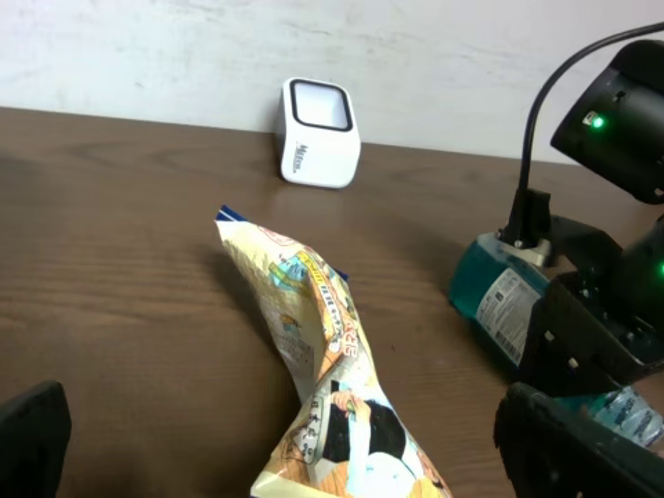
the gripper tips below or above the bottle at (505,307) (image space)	below
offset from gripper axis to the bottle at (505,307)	16.6 cm right, 11.1 cm down
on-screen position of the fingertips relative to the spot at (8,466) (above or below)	above
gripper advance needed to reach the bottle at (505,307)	20.6 cm
